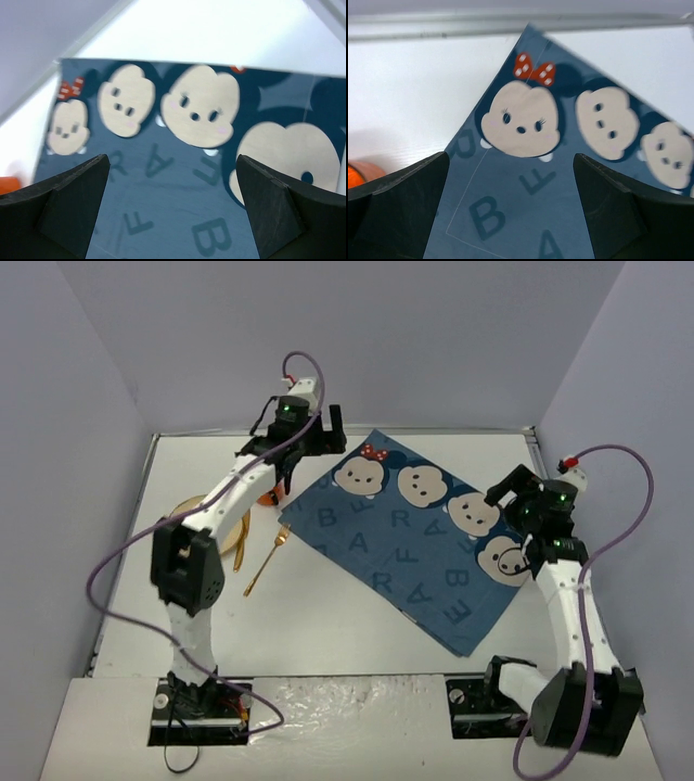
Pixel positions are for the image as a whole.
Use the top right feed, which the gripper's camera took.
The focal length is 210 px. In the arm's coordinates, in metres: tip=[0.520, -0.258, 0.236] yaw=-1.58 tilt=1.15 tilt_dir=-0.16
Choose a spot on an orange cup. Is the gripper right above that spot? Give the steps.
Orange cup: pixel (359, 173)
Spot straight below the gripper: (475, 172)
Gap right in the image: about -0.141 m
Gap up in the image: about -0.008 m
Image right, in the arm's axes = (cos(yaw), sin(yaw)) = (cos(-1.58), sin(-1.58)) = (-0.009, -1.000)
Image up, in the arm's axes = (-sin(yaw), cos(yaw)) = (1.000, -0.009)
Move = gap right * image right + gap up * image up = -0.141 * (-0.009, -1.000) + (-0.008) * (1.000, -0.009) = (-0.007, 0.141) m
Goal = tip + move = (0.520, -0.258) + (-0.007, 0.141) = (0.513, -0.117) m
Distance to move = sqrt((-0.007)^2 + 0.141^2) = 0.141 m
Lined up (within 0.02 m)? 0.141 >= 0.02, so no
